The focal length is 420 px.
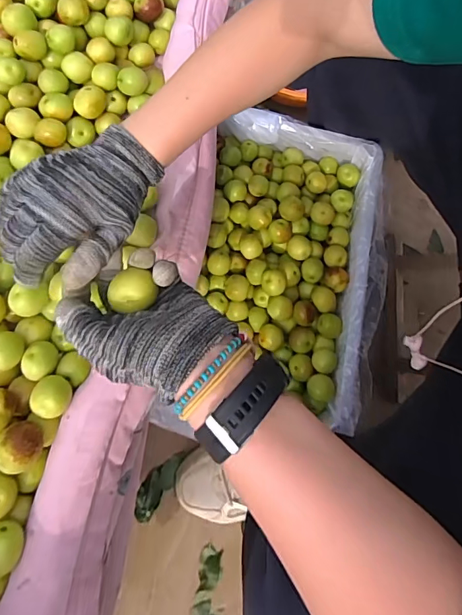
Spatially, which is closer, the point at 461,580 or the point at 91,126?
the point at 461,580

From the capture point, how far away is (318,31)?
0.879ft

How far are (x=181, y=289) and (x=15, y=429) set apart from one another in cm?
17.4

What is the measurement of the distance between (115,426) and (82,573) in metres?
0.102

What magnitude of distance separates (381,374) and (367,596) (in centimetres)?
59.7

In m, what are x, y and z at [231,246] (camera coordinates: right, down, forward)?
(0.002, -0.109, 0.626)

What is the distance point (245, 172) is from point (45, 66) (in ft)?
1.055

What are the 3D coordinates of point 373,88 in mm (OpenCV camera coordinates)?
(156, -241, 396)

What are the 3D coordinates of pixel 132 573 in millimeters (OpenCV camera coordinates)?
(-143, 348, 789)

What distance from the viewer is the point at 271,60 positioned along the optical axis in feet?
0.936

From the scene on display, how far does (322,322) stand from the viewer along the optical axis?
0.600 meters

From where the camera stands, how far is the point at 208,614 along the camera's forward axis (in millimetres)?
784

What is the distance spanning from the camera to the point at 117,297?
1.003 ft

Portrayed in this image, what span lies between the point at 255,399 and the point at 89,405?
0.196 metres

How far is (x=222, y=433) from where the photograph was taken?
0.266m

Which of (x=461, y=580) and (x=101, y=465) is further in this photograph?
(x=101, y=465)

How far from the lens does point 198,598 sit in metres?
0.780

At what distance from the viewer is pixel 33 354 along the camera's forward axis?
0.399 m

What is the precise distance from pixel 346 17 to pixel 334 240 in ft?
1.242

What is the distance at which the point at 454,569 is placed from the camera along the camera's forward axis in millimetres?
264
